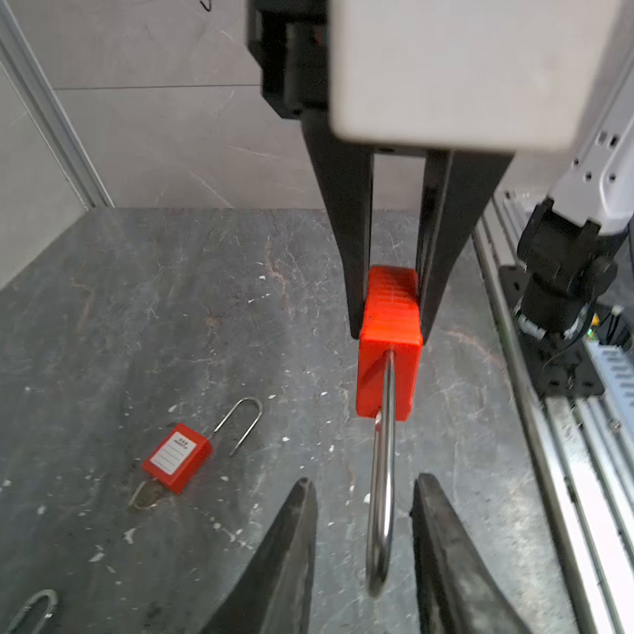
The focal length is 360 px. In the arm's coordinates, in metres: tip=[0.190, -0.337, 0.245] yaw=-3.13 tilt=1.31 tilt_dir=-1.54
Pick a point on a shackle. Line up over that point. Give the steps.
Shackle: pixel (382, 494)
Going straight down, the gripper lands: below the picture
Gap right in the picture ~ 0.006 m
Gap up in the picture ~ -0.001 m
Picture right, in the arm's axes = (cos(yaw), sin(yaw)) = (cos(-3.13), sin(-3.13)) = (-1.000, -0.012)
Picture up, in the arm's axes = (-sin(yaw), cos(yaw)) = (0.012, -1.000)
Move = gap right * picture right + gap up * picture up = 0.006 * (-1.000, -0.012) + (-0.001) * (0.012, -1.000) = (-0.006, 0.001) m
Target = tip + move = (0.190, -0.337) + (-0.006, 0.001) = (0.184, -0.336) m
Distance to move = sqrt((-0.006)**2 + 0.001**2) = 0.006 m
Lined up to begin with (within 0.02 m)? 0.006 < 0.02, so yes
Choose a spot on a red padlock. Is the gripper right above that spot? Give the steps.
Red padlock: pixel (389, 379)
Going straight down, the gripper lands: below the picture
Gap right in the picture ~ 0.010 m
Gap up in the picture ~ 0.031 m
Picture right, in the arm's axes = (cos(yaw), sin(yaw)) = (cos(-3.13), sin(-3.13)) = (-1.000, -0.012)
Picture up, in the arm's axes = (-sin(yaw), cos(yaw)) = (0.012, -1.000)
Move = gap right * picture right + gap up * picture up = 0.010 * (-1.000, -0.012) + 0.031 * (0.012, -1.000) = (-0.010, -0.031) m
Target = tip + move = (0.190, -0.337) + (-0.010, -0.031) = (0.180, -0.368) m
Distance to move = sqrt((-0.010)**2 + (-0.031)**2) = 0.033 m
Lined up (within 0.02 m)? 0.033 >= 0.02, so no
